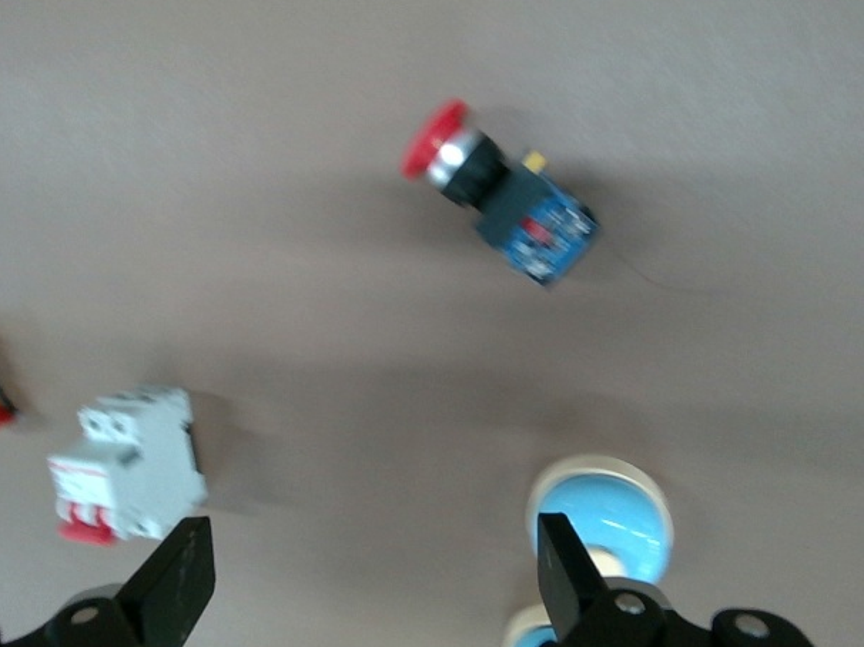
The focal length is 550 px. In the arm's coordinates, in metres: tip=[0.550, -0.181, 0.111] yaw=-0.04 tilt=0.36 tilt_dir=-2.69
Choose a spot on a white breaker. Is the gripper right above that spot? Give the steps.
White breaker: at (130, 480)
Where the gripper would land: (461, 379)
Offset right in the picture ≈ -0.165 m
Offset up in the picture ≈ -0.056 m
Picture right, in the arm's axes = (cos(yaw), sin(yaw)) = (cos(-0.04), sin(-0.04)) = (0.999, -0.040)
Picture up, in the arm's axes = (-sin(yaw), cos(yaw)) = (0.040, 0.999)
Move = offset right * picture right + offset up * picture up = -0.165 * (0.999, -0.040) + (-0.056) * (0.040, 0.999) = (-0.167, -0.049) m
New position = tip + move = (0.550, -0.181) + (-0.167, -0.049) = (0.383, -0.230) m
Length of the move = sqrt((-0.167)^2 + (-0.049)^2) = 0.174 m
Lined up (within 0.02 m)? 0.174 >= 0.02, so no
